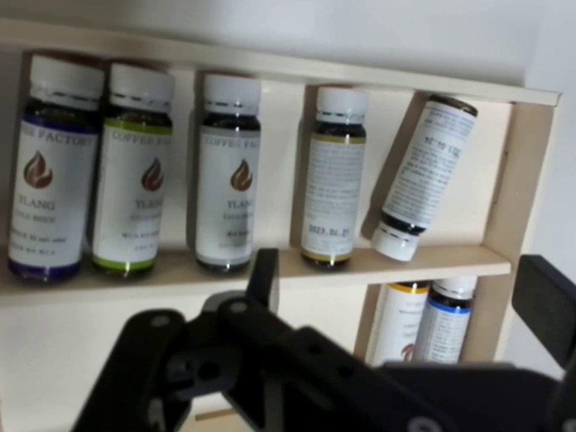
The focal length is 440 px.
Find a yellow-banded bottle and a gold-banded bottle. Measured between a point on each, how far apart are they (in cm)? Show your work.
Yellow-banded bottle: pixel (401, 318), depth: about 22.1 cm
Gold-banded bottle: pixel (333, 191), depth: about 18.9 cm
Offset in the image plane: about 7.1 cm
Depth offset = 22.1 - 18.9 = 3.2 cm
Total distance = sqrt(offset in the image plane^2 + depth offset^2) = sqrt(7.1^2 + 3.2^2) = 7.8 cm
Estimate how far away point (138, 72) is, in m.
0.150
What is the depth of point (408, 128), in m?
0.214
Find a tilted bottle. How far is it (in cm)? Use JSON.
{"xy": [429, 165], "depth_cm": 20.2}
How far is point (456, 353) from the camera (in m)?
0.242
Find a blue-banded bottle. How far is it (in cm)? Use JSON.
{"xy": [444, 324], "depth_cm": 23.4}
